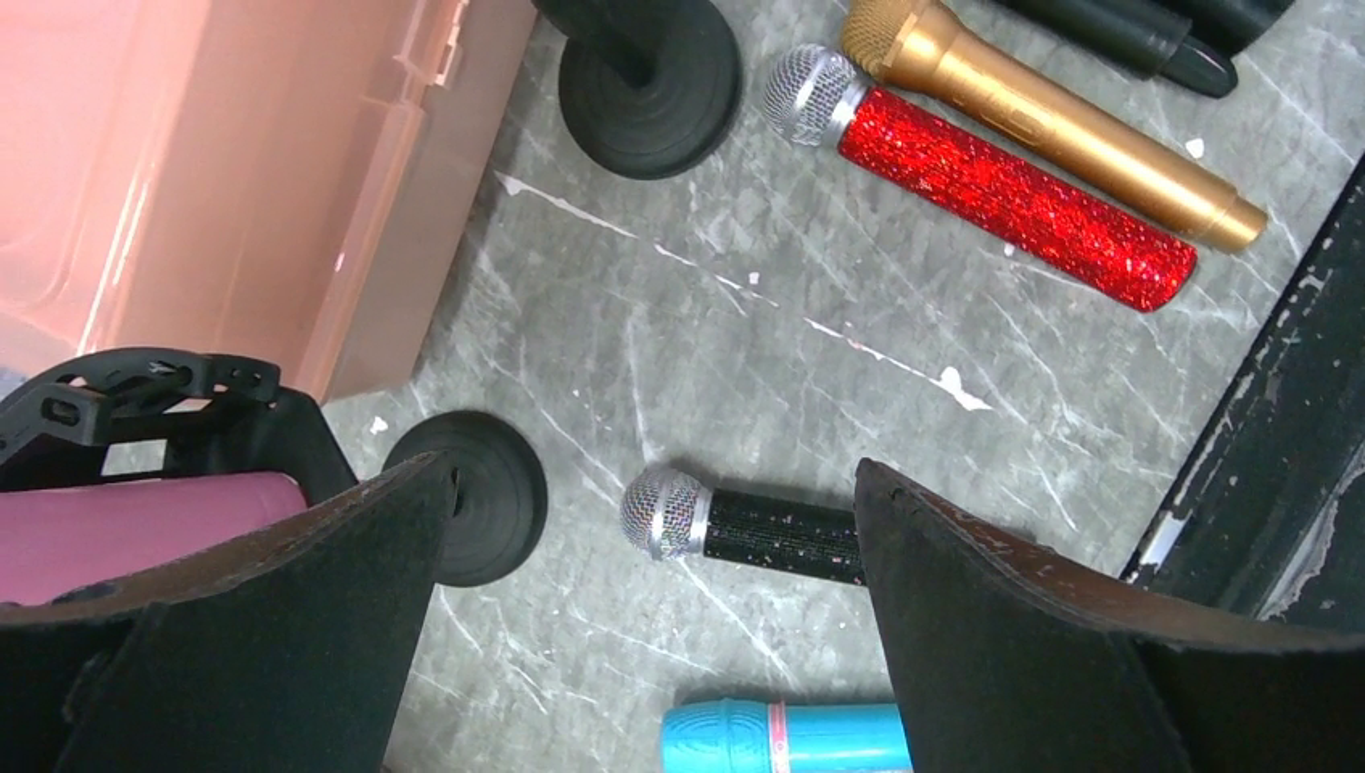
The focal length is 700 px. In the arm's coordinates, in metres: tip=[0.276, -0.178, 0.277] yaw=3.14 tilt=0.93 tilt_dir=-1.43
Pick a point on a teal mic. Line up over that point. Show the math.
Teal mic: pixel (784, 736)
Where the gripper would land: (752, 432)
Error right in the image ≈ 0.022 m
Error up in the image ≈ -0.164 m
Image right, in the arm's axes = (cos(yaw), sin(yaw)) = (cos(3.14), sin(3.14)) = (-1.000, 0.002)
Image up, in the arm's axes = (-sin(yaw), cos(yaw)) = (-0.002, -1.000)
Move = error right × image right + error up × image up = 0.022 × (-1.000, 0.002) + (-0.164) × (-0.002, -1.000) = (-0.022, 0.164) m
New position = tip + move = (0.276, -0.178) + (-0.022, 0.164) = (0.254, -0.014) m
Distance to move = √((-0.022)² + 0.164²) = 0.165 m
Lined up already (within 0.02 m)? 0.165 ≥ 0.02, so no
